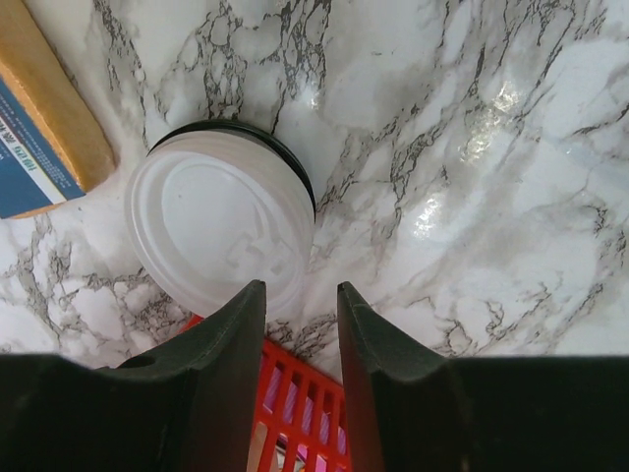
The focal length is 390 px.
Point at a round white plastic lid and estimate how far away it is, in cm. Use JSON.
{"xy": [212, 228], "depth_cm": 17.8}
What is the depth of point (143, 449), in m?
0.051
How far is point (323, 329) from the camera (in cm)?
27.1
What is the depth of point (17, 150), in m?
0.184
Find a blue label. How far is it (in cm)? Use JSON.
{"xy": [35, 181], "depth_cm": 19.4}
